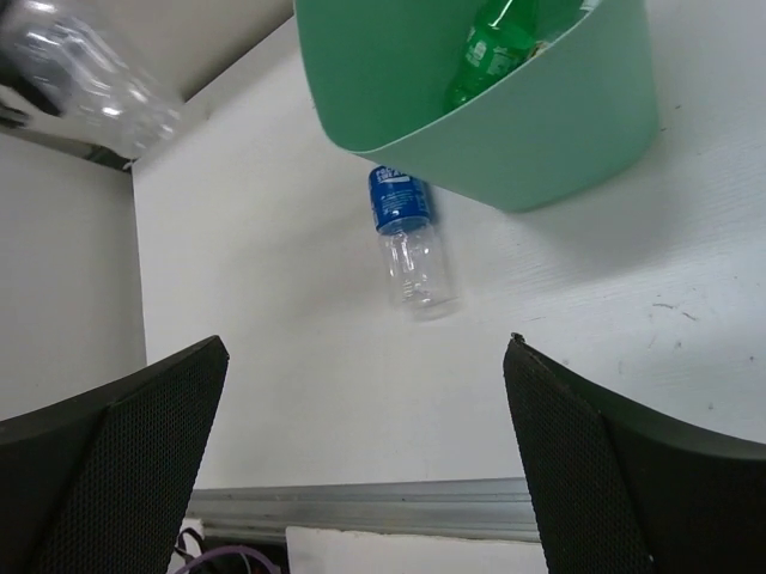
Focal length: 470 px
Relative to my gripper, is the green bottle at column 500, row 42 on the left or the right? right
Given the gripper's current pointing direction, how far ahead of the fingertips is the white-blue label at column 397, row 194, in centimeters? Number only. 33.7
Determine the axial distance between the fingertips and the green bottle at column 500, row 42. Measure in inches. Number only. 14.3
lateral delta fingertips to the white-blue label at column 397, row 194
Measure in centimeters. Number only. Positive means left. -2.0
